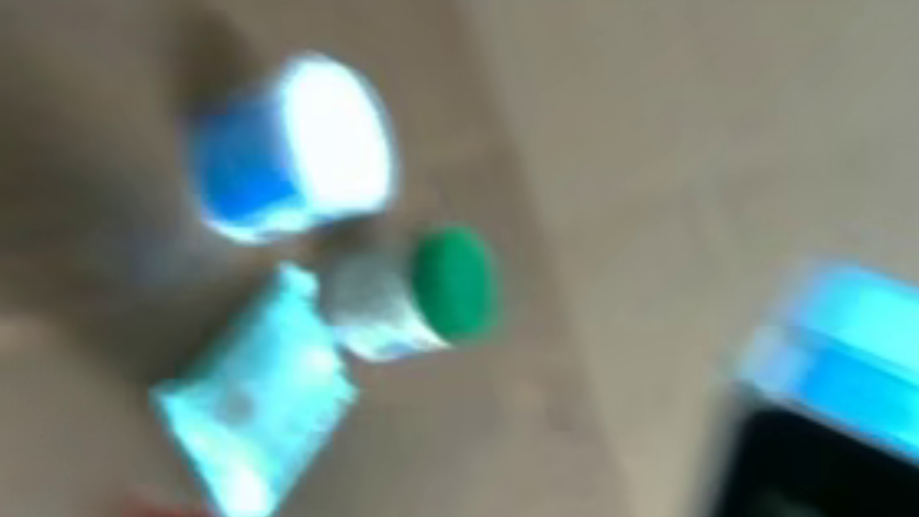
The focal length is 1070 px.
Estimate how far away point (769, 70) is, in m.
0.817
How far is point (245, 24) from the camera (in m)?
0.648
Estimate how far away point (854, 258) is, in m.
0.815
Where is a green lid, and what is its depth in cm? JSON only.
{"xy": [452, 258], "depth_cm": 61.1}
